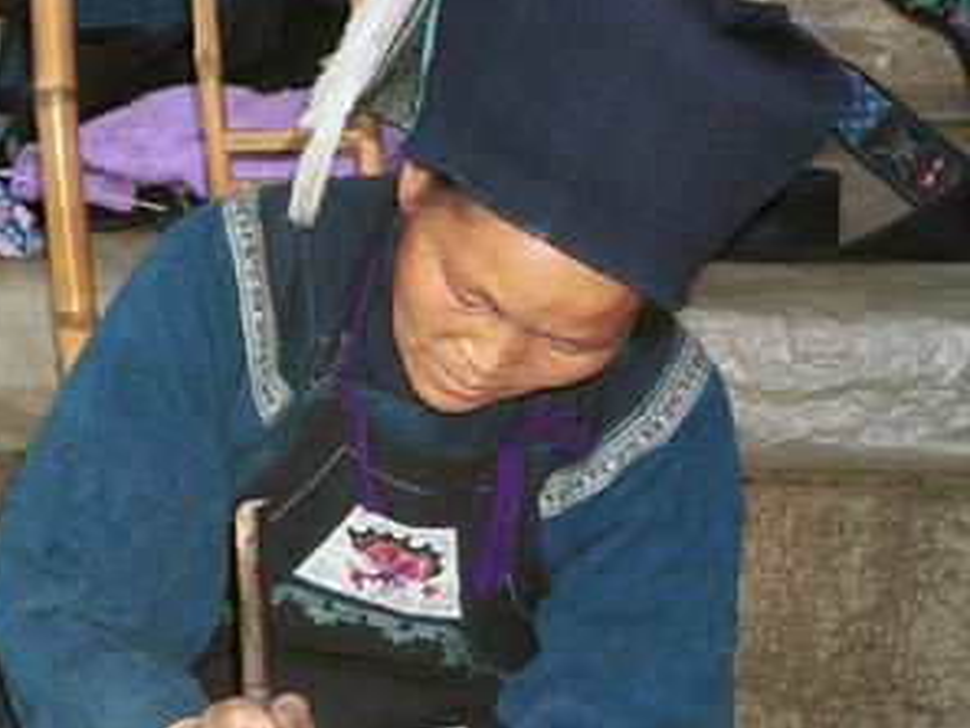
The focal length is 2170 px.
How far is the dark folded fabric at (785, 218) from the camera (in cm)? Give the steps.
Endpoints: (726, 249), (838, 248)
True size ≈ 15.5 cm
Size in pixels = sqrt((838 - 726)^2 + (249 - 248)^2) = 112 px
Distance from the camera = focal length * true size / size in pixels = 2170 * 15.5 / 112 = 300.3 cm
